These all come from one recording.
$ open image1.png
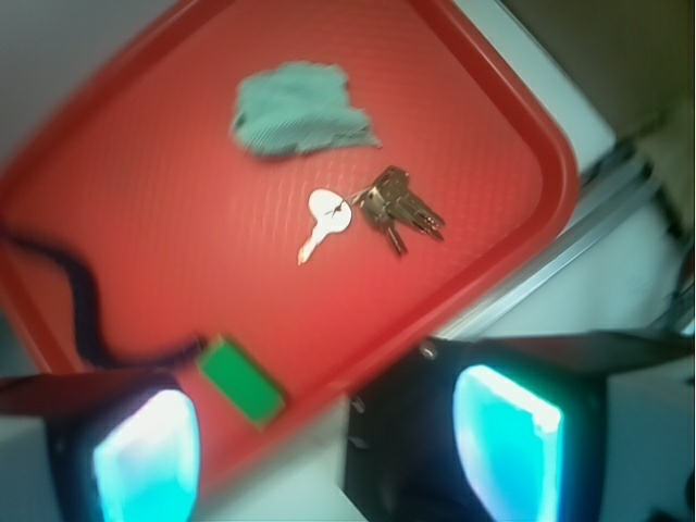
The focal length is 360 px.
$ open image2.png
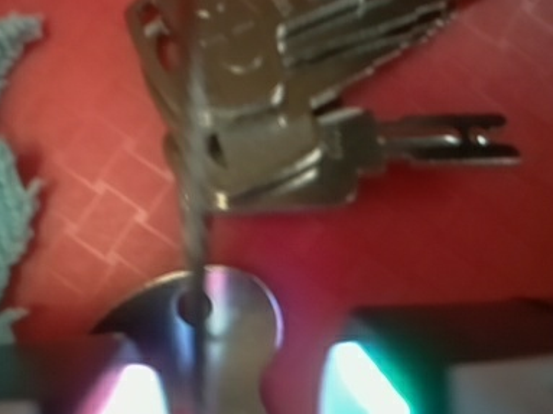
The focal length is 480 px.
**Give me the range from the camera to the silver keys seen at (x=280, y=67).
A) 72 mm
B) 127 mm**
A

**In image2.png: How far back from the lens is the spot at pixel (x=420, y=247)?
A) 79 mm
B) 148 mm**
A

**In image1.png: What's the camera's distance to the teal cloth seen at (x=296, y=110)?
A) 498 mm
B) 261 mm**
B

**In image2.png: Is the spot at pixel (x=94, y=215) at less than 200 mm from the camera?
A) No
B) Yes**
B

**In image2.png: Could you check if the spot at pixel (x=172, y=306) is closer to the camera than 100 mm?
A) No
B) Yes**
B

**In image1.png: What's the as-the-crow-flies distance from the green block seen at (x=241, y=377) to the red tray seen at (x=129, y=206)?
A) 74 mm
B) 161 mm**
B

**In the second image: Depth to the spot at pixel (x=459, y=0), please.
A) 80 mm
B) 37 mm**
A

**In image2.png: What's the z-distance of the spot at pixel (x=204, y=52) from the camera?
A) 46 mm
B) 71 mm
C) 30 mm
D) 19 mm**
B

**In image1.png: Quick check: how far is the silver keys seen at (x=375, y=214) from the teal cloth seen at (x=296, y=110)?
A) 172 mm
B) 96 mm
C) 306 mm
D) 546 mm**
B

